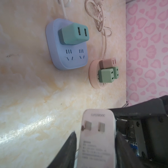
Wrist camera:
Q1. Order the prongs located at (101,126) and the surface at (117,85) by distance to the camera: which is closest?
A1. The prongs located at (101,126).

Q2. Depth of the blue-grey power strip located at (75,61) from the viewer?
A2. 22.7 centimeters.

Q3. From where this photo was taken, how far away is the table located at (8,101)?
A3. 16.2 centimeters.

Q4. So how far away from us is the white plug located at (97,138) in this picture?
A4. 7.8 centimeters.

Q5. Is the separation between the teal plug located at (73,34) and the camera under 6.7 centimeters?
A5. Nope.

